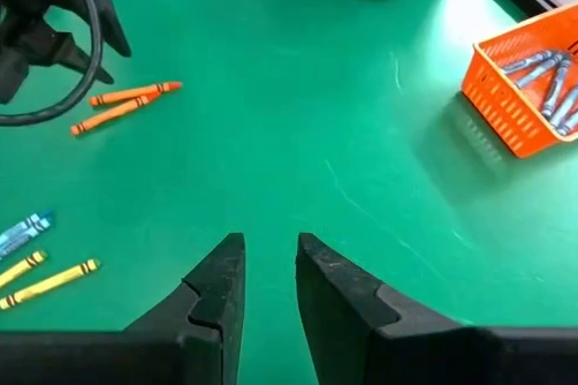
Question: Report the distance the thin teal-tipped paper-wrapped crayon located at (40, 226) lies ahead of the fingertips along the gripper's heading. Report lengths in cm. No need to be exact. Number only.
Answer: 19

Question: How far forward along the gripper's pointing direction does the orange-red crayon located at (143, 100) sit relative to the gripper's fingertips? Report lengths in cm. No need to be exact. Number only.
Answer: 28

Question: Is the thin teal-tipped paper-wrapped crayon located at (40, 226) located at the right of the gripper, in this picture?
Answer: No.

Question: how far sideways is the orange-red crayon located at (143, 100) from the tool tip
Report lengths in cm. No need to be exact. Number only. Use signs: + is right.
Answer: -11

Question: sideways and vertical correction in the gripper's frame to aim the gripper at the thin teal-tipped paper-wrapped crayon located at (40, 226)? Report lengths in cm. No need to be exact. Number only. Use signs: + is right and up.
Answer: (-18, -8)

